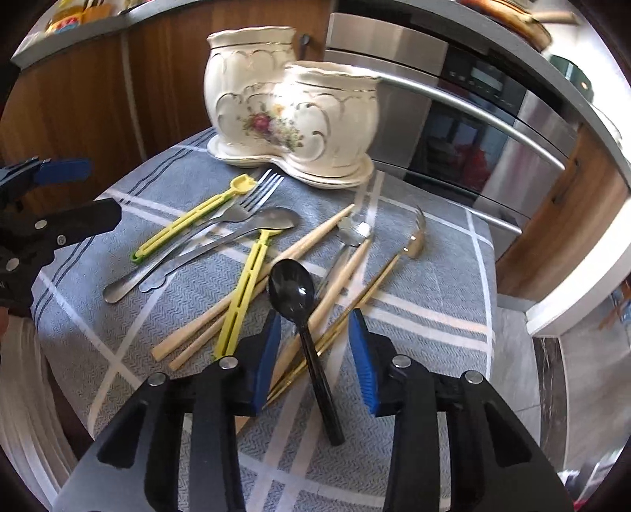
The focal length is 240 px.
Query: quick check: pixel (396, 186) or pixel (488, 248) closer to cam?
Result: Pixel (488, 248)
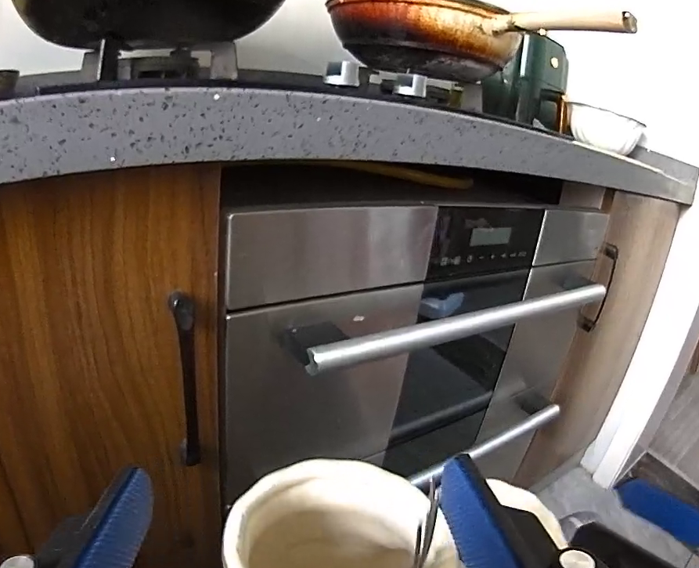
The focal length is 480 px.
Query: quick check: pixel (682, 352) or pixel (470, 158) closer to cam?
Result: Pixel (470, 158)
